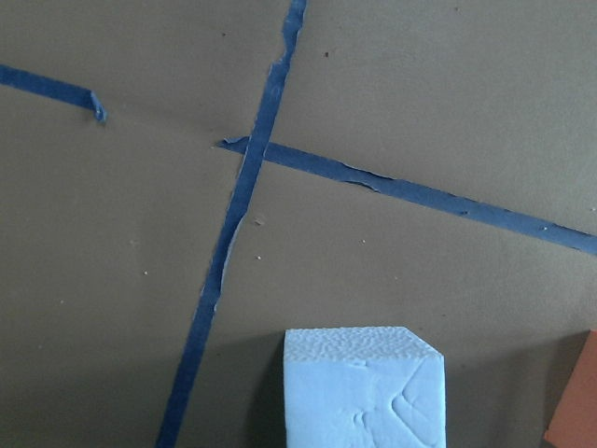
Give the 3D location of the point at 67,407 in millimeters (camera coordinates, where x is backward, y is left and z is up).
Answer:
(-213, 115, -91)

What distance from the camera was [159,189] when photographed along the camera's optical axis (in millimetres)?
219

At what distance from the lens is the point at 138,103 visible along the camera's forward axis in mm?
221

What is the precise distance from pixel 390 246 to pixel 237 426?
4.63 inches

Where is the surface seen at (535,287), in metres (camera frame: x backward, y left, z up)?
(-0.221, -0.121, -0.033)

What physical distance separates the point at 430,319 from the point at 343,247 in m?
0.057

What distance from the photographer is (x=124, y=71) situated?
0.222 meters

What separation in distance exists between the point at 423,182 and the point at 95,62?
7.07 inches

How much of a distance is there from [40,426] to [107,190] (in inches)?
4.75

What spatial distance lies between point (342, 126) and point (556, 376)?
167mm

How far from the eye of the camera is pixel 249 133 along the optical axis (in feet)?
0.727

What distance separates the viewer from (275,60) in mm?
224

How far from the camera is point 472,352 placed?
8.58 inches

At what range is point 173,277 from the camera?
0.712ft

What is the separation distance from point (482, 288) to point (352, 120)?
109 mm

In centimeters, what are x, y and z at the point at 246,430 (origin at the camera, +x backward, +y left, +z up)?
(-21.4, 2.6, -10.3)

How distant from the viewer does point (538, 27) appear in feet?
0.747

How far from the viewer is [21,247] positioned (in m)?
0.216
